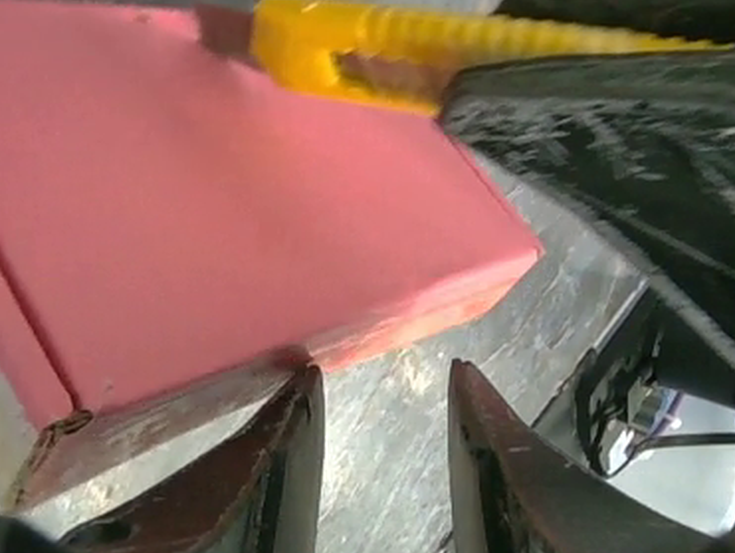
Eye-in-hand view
### Estimate the distance between the camera and pixel (12,88). (Unit: centimeters) Leave out the unit.
12.3

### Estimate the distance between the camera and pixel (424,282). (Unit: centimeters) Leave out the unit.
15.3

### Estimate the distance between the camera and pixel (149,437). (Unit: centimeters) Leave out the unit.
12.3

### Estimate the distance between the camera and pixel (115,538). (Unit: centimeters) Leave out the unit.
7.1

